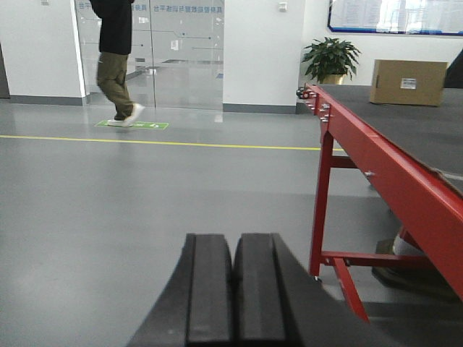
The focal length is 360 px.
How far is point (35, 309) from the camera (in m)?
1.336
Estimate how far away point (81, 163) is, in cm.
277.9
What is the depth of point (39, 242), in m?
1.755
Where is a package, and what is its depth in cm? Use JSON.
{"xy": [391, 83], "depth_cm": 125.7}
